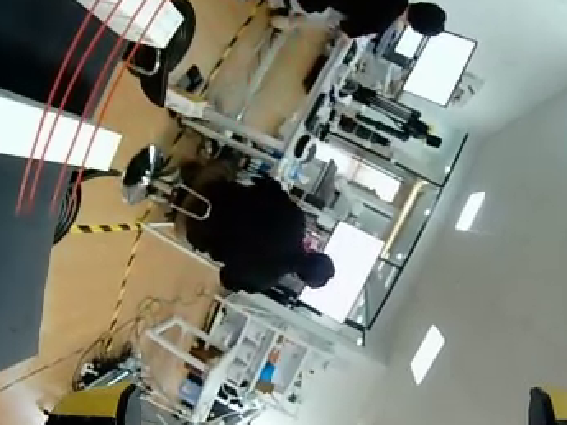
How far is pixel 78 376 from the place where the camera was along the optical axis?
79.64 inches

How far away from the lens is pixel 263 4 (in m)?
2.140

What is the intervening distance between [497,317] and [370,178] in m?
4.071

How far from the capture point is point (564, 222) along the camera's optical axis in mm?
1906

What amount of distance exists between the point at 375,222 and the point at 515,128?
2966 mm

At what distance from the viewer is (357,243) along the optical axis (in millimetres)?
2241

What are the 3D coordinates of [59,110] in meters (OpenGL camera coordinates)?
(-0.294, 0.136, -0.368)

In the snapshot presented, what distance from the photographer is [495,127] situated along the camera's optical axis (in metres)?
4.651

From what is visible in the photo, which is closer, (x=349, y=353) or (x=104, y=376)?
(x=104, y=376)

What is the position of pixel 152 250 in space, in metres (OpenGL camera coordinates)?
(-1.003, -0.266, -2.484)

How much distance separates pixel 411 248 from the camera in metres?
5.871

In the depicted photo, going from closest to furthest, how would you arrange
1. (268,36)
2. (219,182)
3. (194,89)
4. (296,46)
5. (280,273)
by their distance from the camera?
(280,273) < (219,182) < (194,89) < (268,36) < (296,46)

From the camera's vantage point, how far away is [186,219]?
5.593 ft

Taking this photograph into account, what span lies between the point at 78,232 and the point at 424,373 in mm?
3348

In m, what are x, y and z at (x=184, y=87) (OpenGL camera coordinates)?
(-0.612, 0.755, -1.949)

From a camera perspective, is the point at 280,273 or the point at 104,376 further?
the point at 104,376

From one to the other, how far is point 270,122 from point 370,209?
10.352 ft

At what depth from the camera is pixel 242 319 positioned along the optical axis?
472.1cm

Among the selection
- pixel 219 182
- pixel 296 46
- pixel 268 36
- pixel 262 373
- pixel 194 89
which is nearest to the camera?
pixel 219 182

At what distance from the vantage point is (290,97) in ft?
12.181

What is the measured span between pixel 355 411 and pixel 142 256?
390.8cm

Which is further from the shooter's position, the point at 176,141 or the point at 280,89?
the point at 280,89

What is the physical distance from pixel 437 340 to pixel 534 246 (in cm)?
158.1
